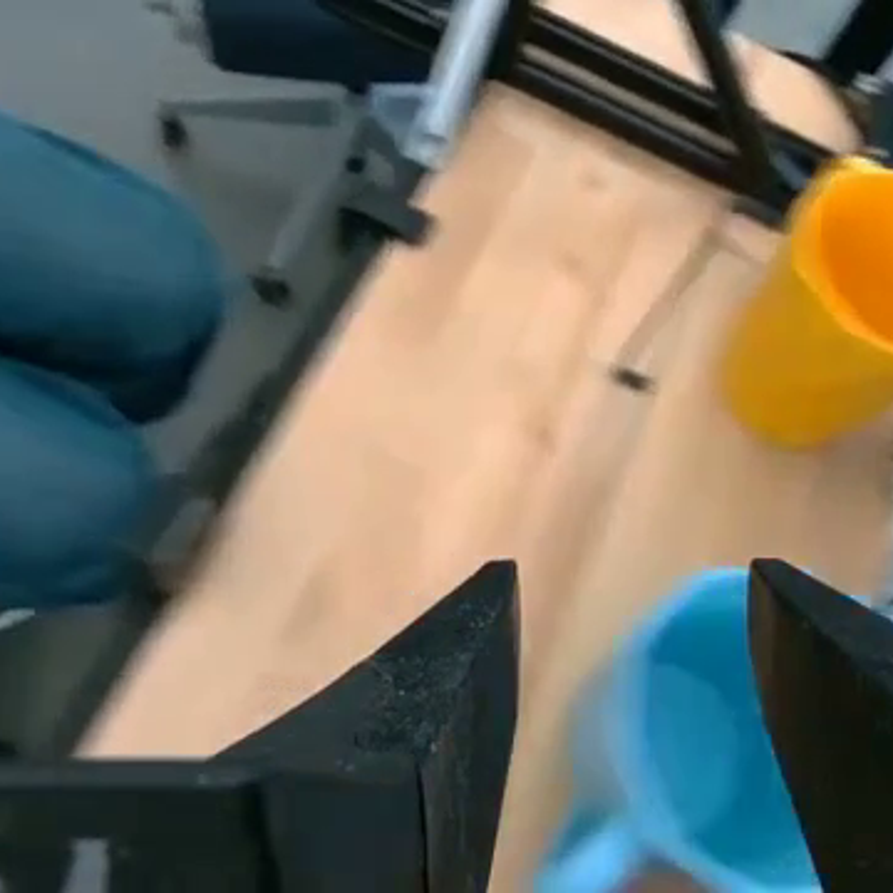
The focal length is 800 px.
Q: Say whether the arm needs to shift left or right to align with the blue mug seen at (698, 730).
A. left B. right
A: B
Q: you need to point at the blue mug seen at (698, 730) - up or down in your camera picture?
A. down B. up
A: A
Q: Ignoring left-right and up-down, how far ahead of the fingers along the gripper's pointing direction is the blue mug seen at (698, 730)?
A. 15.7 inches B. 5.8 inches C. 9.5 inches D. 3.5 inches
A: B
